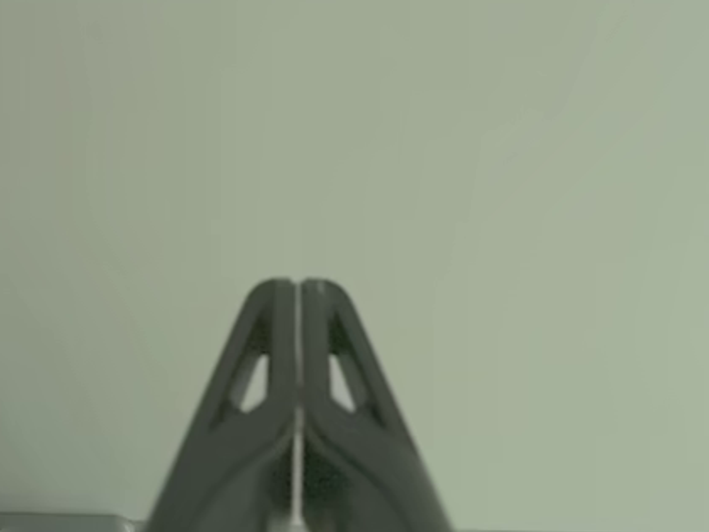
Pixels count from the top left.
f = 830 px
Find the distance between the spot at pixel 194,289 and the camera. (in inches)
About 27.2 inches
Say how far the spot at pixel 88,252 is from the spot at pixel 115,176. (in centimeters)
About 7.9 centimeters
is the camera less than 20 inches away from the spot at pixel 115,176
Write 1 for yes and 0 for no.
0
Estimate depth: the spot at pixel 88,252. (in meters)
About 0.671 meters
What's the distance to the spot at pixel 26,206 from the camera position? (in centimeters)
About 64.6 centimeters
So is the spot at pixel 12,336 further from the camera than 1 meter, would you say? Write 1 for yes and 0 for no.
0
